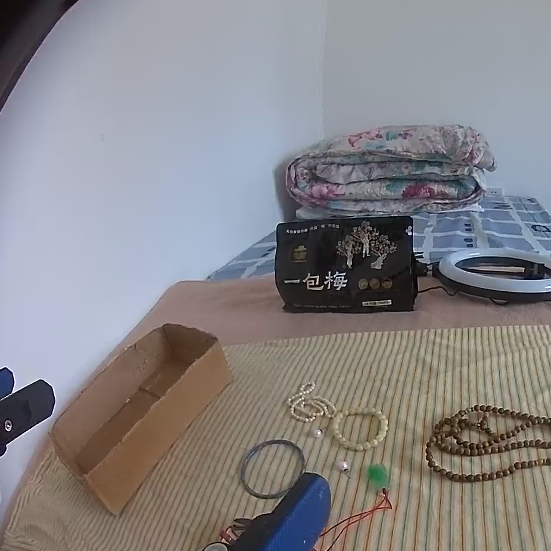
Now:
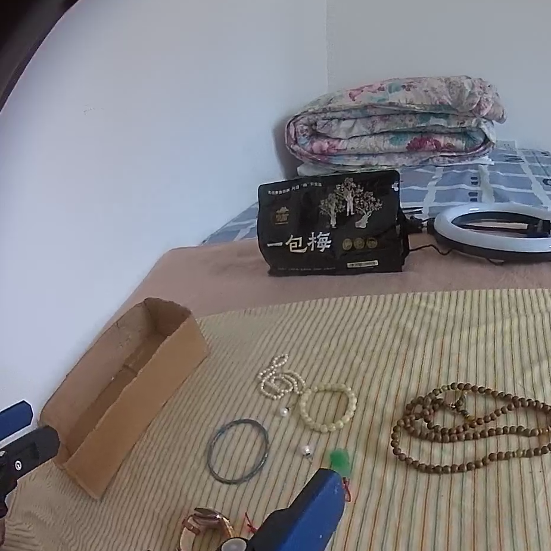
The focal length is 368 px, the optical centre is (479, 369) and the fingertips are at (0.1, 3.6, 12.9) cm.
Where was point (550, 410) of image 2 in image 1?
out of view
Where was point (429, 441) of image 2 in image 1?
[459, 455]
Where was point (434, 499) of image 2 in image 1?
[469, 503]
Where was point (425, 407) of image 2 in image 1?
[453, 426]
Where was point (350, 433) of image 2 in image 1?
[385, 450]
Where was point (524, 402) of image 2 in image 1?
[539, 420]
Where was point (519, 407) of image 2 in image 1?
[535, 424]
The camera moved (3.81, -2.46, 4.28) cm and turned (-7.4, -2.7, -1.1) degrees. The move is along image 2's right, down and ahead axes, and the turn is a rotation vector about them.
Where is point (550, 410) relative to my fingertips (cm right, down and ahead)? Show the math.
In image 1: out of view, so can't triangulate
Estimated depth ~ 32.5 cm
Right of the camera ~ 6.4 cm
Down from the camera ~ 3.7 cm
From the fingertips = (right, down, depth) - fingertips = (6.4, 3.7, 32.5) - (0.1, 3.6, 12.9) = (6.3, 0.1, 19.6) cm
Between the fingers? no
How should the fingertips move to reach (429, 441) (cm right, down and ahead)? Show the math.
In image 1: (459, 455)
Lens distortion: small
With the camera's turn undone = (459, 455) rotated by (7.4, 2.7, 1.1) degrees = (475, 406)
Shift in x = 475 - 429 = 46 px
Pixels from centre = 475 - 479 = -4 px
Depth = (focal length * move right - pixels from centre * move ahead) / shift = (368 * 3.81 - (-4) * 4.28) / 46 = (1402.08 - (-17.12)) / 46 = 1419.2 / 46 = 30.9 cm
Right of the camera ~ -4.3 cm
Down from the camera ~ 6.2 cm
From the fingertips = (right, down, depth) - fingertips = (-4.3, 6.2, 30.9) - (0.1, 3.6, 12.9) = (-4.4, 2.6, 18.0) cm
Between the fingers? no
